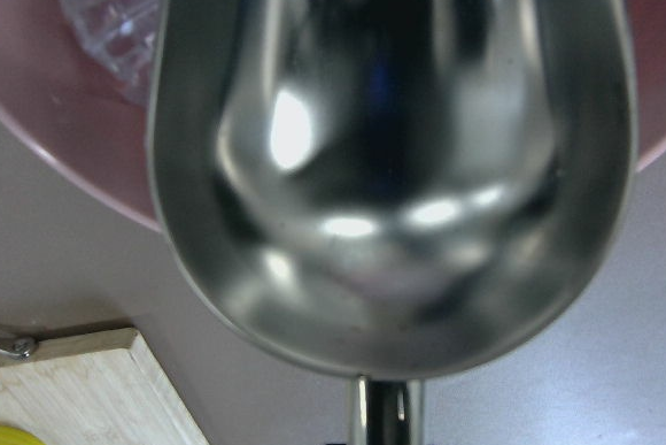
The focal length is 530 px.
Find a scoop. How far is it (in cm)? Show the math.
Position in the image: (390, 142)
Opposite edges: (153, 186), (628, 186)
Apparent span = 628 - 153 = 475 px
Real span ≈ 10.9 cm
Distance = focal length · real span / apparent span = 530 · 10.9 / 475 = 12.2 cm
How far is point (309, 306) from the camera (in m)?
0.11
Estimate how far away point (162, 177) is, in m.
0.12
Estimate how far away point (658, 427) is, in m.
0.36
